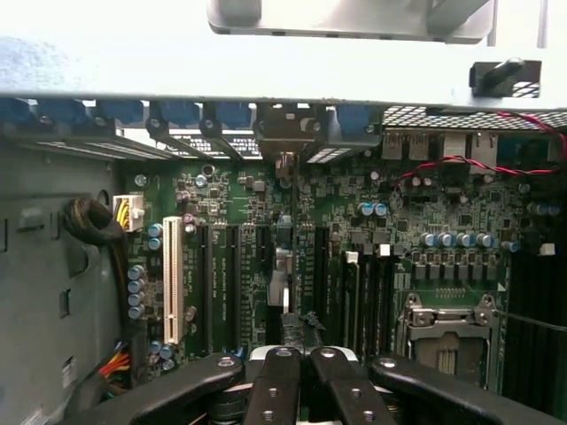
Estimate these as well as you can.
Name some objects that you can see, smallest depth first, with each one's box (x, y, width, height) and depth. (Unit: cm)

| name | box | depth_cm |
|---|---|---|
| black cable bundle | [62, 198, 66, 129] | 18.1 |
| green motherboard | [124, 151, 409, 240] | 24.4 |

